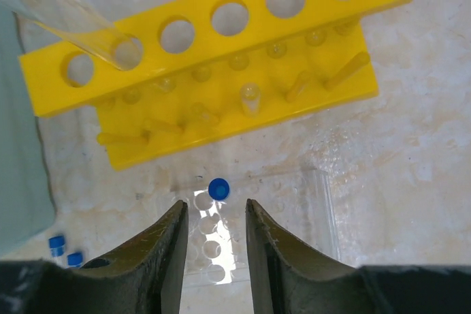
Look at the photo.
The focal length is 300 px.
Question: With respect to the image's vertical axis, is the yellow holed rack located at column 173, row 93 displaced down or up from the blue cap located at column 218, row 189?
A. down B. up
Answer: B

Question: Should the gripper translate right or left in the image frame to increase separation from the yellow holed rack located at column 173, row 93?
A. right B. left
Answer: A

